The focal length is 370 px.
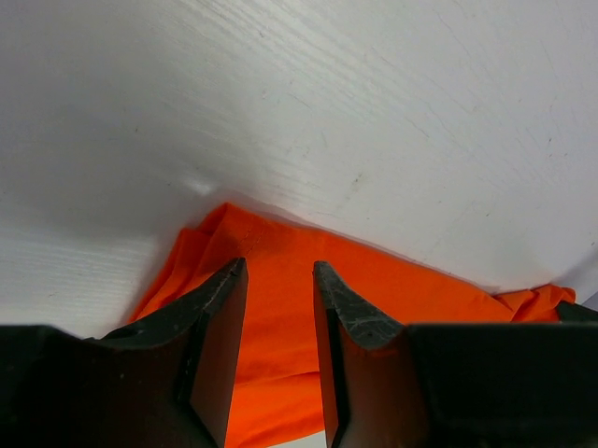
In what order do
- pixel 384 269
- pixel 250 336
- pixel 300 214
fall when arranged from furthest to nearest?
1. pixel 384 269
2. pixel 250 336
3. pixel 300 214

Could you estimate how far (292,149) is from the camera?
0.14m

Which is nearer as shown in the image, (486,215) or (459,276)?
(486,215)

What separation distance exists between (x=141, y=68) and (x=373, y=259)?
164 millimetres

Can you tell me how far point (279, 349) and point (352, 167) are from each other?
0.429 feet

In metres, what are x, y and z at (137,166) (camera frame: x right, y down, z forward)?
(-0.050, -0.020, 0.119)

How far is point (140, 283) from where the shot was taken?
154 mm

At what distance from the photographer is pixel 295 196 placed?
0.531 feet

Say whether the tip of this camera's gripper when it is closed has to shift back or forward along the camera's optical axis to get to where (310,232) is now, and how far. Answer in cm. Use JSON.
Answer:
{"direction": "forward", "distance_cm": 3.0}

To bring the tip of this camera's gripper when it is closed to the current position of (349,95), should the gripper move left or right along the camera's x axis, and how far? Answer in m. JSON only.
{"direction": "right", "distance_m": 0.027}

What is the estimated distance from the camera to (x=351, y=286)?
22.7 cm

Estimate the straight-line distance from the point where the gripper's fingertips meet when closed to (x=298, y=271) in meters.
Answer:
0.04

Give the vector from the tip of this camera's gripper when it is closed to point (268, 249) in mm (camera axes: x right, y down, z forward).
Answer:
(-5, -7, 21)

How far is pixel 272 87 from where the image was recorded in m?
0.12

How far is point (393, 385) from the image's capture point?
1.68 inches

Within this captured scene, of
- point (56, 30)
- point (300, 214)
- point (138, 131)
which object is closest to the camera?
point (56, 30)

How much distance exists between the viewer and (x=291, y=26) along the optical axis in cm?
11.2

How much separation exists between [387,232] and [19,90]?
7.12 inches

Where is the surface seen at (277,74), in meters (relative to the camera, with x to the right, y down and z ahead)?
(-0.005, -0.051, 0.120)

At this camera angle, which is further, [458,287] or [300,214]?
[458,287]

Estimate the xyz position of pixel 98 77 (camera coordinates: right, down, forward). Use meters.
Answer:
(-0.052, -0.040, 0.098)

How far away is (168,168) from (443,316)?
0.964ft

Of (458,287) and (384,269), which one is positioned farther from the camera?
(458,287)

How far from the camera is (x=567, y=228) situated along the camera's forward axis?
370 mm

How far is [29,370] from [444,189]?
21.5cm

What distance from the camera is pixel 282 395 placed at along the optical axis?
29.5cm

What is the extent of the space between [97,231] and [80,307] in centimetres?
4.1
